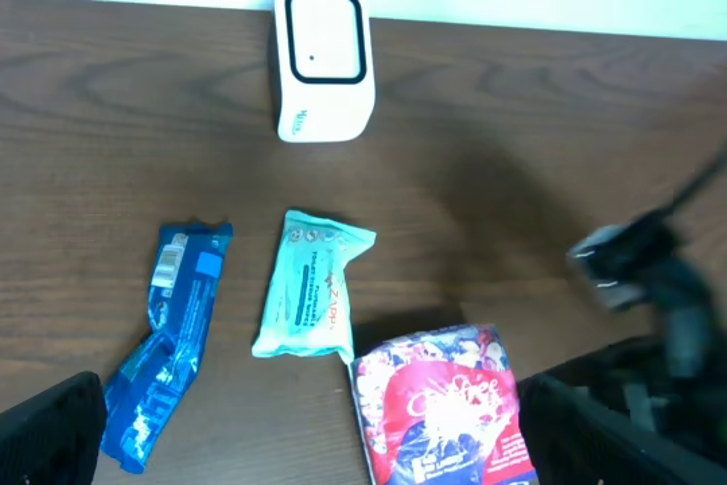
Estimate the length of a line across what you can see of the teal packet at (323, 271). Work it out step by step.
True size ≈ 12.4 cm
Edges: (302, 355), (336, 221)
Size in pixels = √((336 - 302)² + (355 - 221)²) = 138 px
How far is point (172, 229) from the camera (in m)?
0.37
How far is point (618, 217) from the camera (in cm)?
50.8
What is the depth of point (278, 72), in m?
0.39
